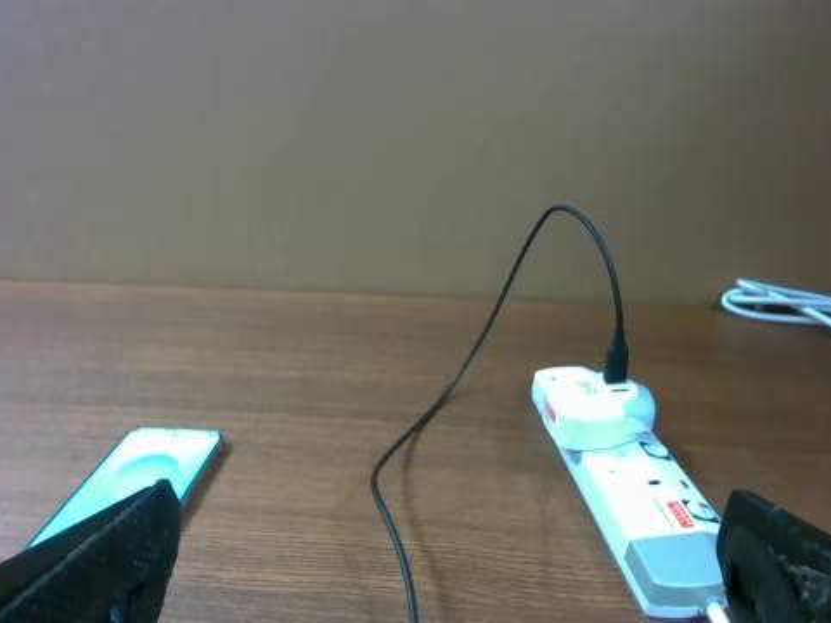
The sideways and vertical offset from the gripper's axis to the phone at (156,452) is 20 cm to the left and 17 cm down.
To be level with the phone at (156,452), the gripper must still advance 23 cm.
